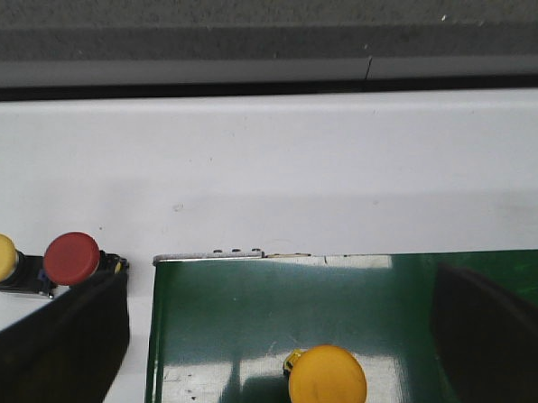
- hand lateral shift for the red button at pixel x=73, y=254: left 139 millimeters
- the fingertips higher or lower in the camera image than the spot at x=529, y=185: lower
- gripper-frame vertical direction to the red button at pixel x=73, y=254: down
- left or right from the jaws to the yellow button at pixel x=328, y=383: right
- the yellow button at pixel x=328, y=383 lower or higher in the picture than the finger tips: lower
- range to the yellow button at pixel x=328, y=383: 193 millimeters
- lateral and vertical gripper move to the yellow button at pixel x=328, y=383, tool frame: right 22 millimeters, then down 71 millimeters
